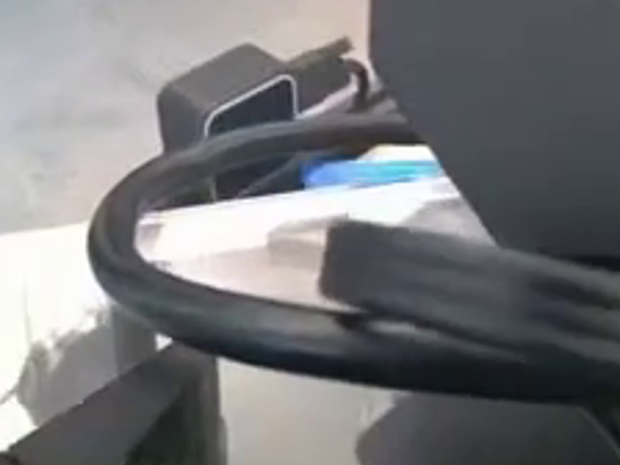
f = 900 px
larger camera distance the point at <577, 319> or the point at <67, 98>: the point at <67, 98>
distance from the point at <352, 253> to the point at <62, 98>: 1503 millimetres
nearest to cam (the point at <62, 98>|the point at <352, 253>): the point at <352, 253>
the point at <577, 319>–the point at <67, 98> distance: 1510 millimetres
